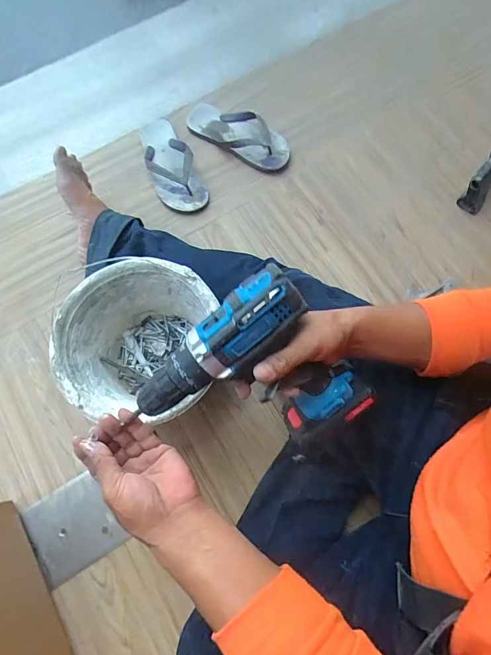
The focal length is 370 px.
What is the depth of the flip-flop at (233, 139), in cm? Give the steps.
Edge pixels: (194, 106), (290, 160)
Physical size ≈ 24.2 cm
Size in the image = √((290 - 194)² + (160 - 106)²) = 110 px
Distance from the camera = focal length · physical size / size in the image = 370 · 24.2 / 110 = 81.4 cm
